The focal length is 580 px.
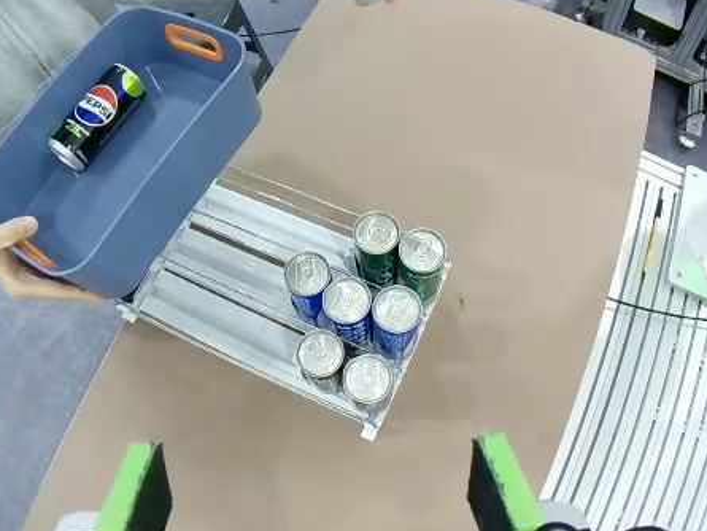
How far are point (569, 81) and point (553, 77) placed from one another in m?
0.028

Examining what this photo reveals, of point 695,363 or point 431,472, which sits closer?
point 431,472

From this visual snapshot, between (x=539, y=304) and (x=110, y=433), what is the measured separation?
0.597m

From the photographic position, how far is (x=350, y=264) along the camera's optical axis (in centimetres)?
75.8

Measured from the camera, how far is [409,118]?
844mm

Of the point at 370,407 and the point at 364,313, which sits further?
the point at 370,407

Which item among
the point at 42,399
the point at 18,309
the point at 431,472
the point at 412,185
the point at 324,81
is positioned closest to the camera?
the point at 431,472

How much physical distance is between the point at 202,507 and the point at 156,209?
15.40 inches

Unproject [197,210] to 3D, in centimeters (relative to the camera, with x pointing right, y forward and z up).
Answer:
(-22.2, 79.7, 7.9)

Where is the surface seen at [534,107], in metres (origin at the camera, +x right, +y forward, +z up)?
(0.285, 0.845, 0.247)

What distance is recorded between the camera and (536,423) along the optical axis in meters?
0.678

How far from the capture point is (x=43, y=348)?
1.666 metres

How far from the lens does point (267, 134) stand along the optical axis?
847mm

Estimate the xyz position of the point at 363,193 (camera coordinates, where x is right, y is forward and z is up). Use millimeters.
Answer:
(14, 803, 102)

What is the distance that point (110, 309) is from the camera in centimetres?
170.9

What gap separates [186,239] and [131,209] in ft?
1.067

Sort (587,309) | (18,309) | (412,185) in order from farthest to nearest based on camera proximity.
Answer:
(18,309) → (412,185) → (587,309)

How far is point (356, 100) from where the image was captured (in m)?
0.860

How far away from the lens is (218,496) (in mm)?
662

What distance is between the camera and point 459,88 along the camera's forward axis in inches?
33.95

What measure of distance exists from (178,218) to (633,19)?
1901 mm

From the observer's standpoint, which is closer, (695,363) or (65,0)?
(65,0)

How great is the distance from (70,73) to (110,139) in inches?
3.42
